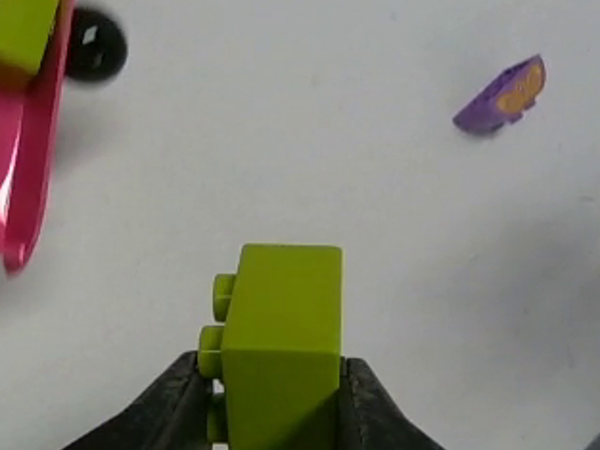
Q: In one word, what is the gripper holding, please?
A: Brick
Q: how much further back is the yellow-green brick at 288,324 compared to the spot at pixel 382,435
Use cm. A rough figure will do.
A: 3cm
Q: distance between the spot at pixel 564,303 and the yellow-green brick at 288,324 (cm)? A rough figure will do.
A: 42cm
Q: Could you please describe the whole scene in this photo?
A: A dark gripper holds a yellow-green toy brick with round studs above a pale, plain surface. At the upper left is part of a pink object with another yellow-green item and a shiny black round object beside it. A small purple piece with an orange patch lies at the upper right.
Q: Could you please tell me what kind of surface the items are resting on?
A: They are on a plain, light grey or whitish surface.
Q: The spot at pixel 474,253 closer than the spot at pixel 311,274?
A: no
